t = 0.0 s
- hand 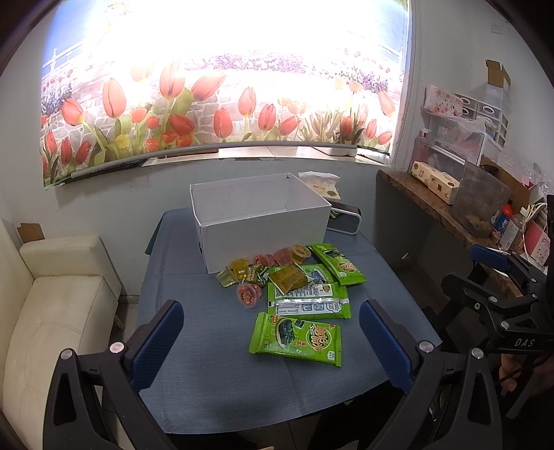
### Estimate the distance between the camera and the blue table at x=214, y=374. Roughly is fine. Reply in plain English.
From the viewpoint of this photo, the blue table at x=214, y=374 is 266 mm away.

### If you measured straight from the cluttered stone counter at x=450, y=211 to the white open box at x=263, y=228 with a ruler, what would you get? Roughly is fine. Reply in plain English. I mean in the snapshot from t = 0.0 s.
The 3D distance between the cluttered stone counter at x=450, y=211 and the white open box at x=263, y=228 comes to 655 mm.

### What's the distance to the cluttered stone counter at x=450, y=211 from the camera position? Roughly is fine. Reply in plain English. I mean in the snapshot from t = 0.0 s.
As far as I can tell, the cluttered stone counter at x=450, y=211 is 550 mm from the camera.

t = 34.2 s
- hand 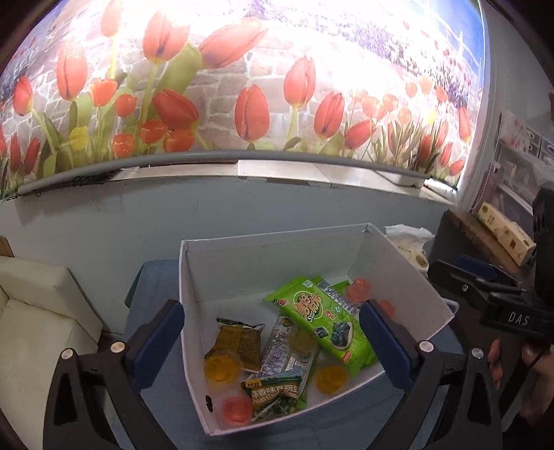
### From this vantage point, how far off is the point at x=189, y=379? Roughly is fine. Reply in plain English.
The distance from the camera to the point at x=189, y=379 is 114 mm.

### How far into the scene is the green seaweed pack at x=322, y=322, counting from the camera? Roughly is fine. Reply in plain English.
Along the camera's viewing axis, the green seaweed pack at x=322, y=322 is 233 mm out.

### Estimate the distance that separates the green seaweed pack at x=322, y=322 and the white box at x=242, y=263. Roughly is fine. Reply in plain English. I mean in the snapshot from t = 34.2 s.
The Euclidean distance from the green seaweed pack at x=322, y=322 to the white box at x=242, y=263 measures 126 mm.

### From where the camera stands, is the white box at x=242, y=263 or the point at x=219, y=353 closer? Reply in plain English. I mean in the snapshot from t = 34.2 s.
Of the white box at x=242, y=263 and the point at x=219, y=353, the lower depth value goes to the point at x=219, y=353.

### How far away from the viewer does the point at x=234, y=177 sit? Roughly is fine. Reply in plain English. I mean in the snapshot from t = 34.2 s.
The point at x=234, y=177 appears at a camera distance of 395 mm.

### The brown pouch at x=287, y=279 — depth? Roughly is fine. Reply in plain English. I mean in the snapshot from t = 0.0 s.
The brown pouch at x=287, y=279 lies at roughly 386 mm from the camera.

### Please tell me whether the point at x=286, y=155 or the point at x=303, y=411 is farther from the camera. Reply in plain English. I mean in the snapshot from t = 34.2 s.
Of the point at x=286, y=155 and the point at x=303, y=411, the one farther from the camera is the point at x=286, y=155.

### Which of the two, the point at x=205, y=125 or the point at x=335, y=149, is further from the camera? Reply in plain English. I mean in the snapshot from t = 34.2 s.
Between the point at x=335, y=149 and the point at x=205, y=125, the one that lies farther from the camera is the point at x=335, y=149.

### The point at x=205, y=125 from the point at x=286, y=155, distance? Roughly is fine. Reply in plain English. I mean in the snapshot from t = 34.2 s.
distance from the point at x=205, y=125 to the point at x=286, y=155 is roughly 156 mm

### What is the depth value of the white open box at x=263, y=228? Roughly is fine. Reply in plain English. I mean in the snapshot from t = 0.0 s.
From the lens, the white open box at x=263, y=228 is about 418 mm away.

